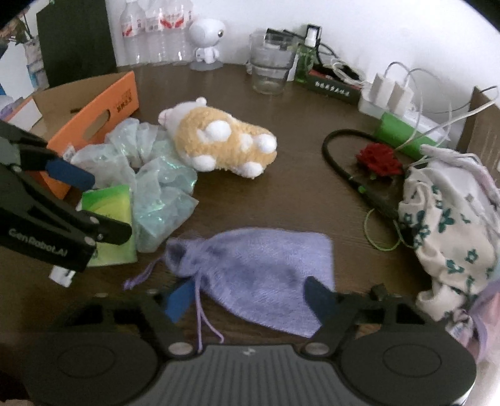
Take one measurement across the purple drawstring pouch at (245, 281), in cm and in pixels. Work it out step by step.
Real span ≈ 7.0 cm
Edges: (237, 315), (259, 227)
Apparent span = √((259 - 237)² + (315 - 227)²) = 91 px
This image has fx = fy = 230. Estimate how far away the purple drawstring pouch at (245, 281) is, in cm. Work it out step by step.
Distance from the camera = focal length × real span / apparent span = 230 × 7.0 / 91 = 17.7 cm
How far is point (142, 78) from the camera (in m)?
0.420
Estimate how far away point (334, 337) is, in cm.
6.0
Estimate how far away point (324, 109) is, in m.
0.356
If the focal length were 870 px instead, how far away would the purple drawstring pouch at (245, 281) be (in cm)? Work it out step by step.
Distance from the camera = focal length × real span / apparent span = 870 × 7.0 / 91 = 66.9 cm
